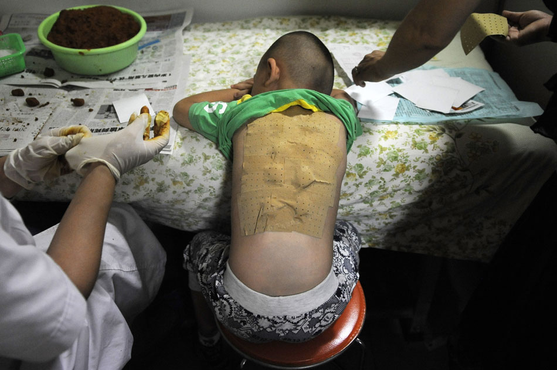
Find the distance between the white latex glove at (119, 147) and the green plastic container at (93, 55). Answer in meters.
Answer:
0.507 m
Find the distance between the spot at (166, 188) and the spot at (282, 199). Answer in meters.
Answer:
0.334 m
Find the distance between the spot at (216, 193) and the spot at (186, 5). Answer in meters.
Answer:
0.795 m
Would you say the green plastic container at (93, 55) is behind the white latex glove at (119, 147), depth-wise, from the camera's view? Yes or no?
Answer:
yes
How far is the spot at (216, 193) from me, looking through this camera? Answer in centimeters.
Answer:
137.1 cm
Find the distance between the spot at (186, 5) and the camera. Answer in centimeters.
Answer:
186.3 cm
